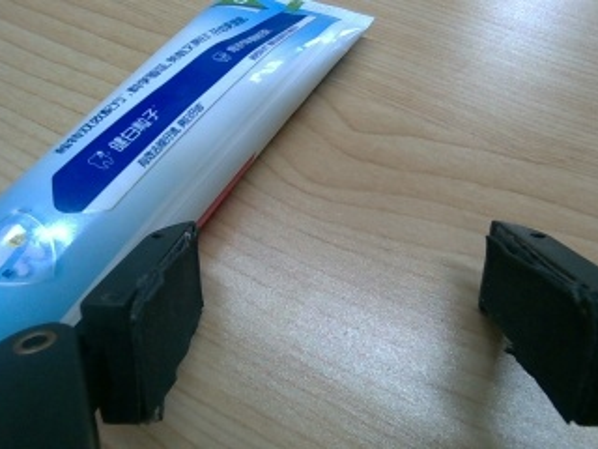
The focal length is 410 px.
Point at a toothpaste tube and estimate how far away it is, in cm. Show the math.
Position in the image: (137, 174)
Edge pixels: (66, 136), (152, 231)
Size in the image = sqrt((152 - 66)**2 + (231 - 136)**2) = 128 px
True size ~ 3.0 cm
Distance from the camera = focal length * true size / size in the image = 410 * 3.0 / 128 = 9.6 cm
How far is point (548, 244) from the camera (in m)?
0.077
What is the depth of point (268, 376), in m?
0.098
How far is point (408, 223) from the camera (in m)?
0.118
